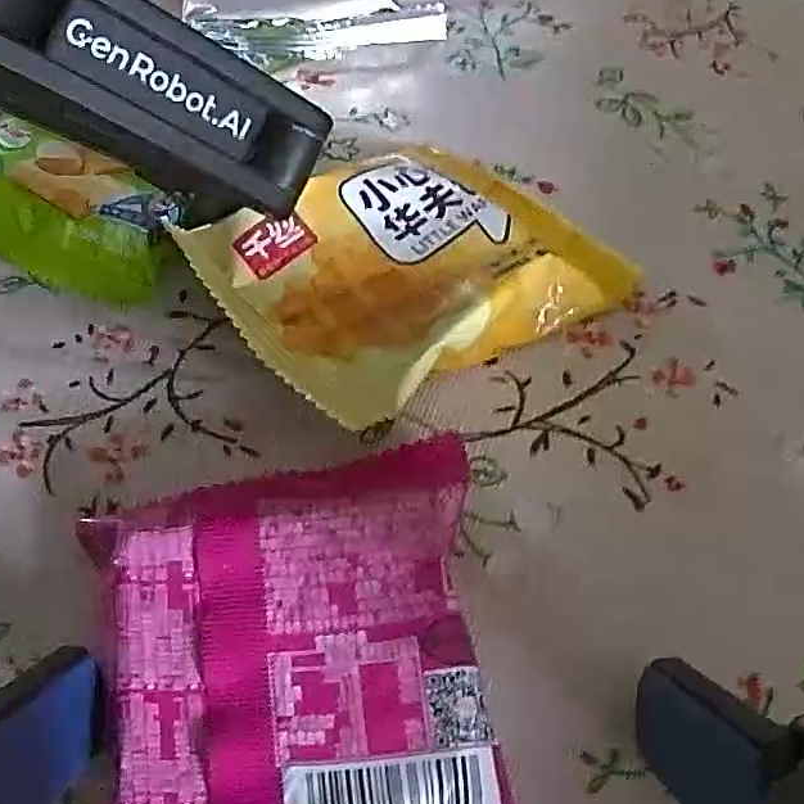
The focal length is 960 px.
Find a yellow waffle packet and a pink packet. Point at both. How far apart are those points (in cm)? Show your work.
Yellow waffle packet: at (409, 265), depth ≈ 19.0 cm
Pink packet: at (308, 753), depth ≈ 13.7 cm
Offset across the image ≈ 8.4 cm
Depth offset = 19.0 - 13.7 = 5.3 cm
Total distance = √(offset across the image² + depth offset²) = √(8.4² + 5.3²) = 9.9 cm
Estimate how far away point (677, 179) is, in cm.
23.1
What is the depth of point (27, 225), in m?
0.20
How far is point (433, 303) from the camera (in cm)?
18.6
